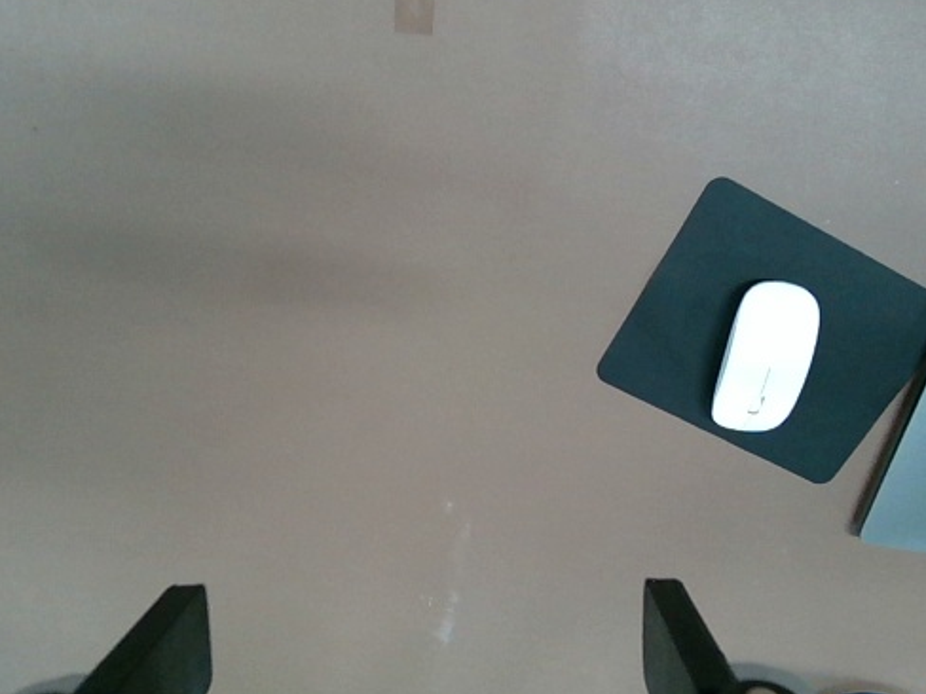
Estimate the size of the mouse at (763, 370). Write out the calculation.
Actual size ≈ 11.0 cm
Edges: (747, 430), (789, 282)
Apparent size = √((789 − 747)² + (430 − 282)²) = 154 px
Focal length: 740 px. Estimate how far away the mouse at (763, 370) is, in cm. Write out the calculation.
Distance = focal length × actual size / apparent size = 740 × 11.0 / 154 = 52.9 cm
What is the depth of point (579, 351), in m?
0.520
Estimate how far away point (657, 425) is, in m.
0.540
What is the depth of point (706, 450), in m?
0.547
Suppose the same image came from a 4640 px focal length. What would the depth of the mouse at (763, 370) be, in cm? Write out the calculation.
Distance = focal length × actual size / apparent size = 4640 × 11.0 / 154 = 331.4 cm
